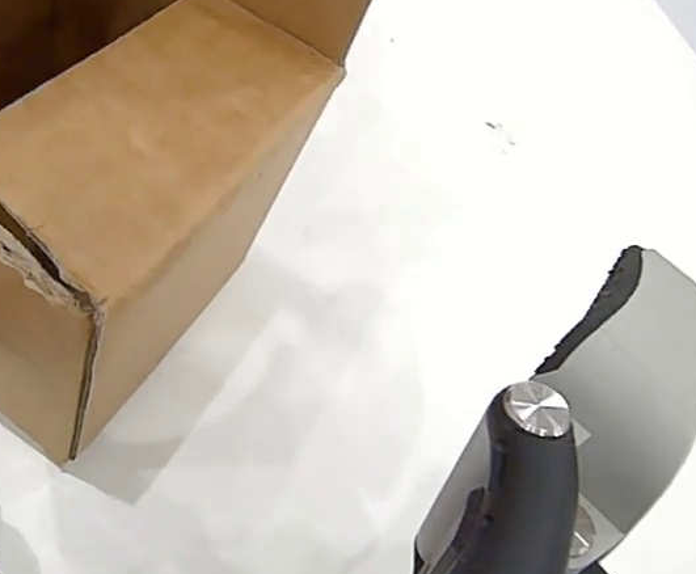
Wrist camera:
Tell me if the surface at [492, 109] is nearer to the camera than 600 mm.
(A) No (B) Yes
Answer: (B)
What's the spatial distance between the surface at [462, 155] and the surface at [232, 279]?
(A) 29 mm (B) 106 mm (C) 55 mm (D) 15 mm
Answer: (B)
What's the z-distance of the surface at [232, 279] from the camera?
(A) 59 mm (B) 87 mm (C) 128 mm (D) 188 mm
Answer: (D)
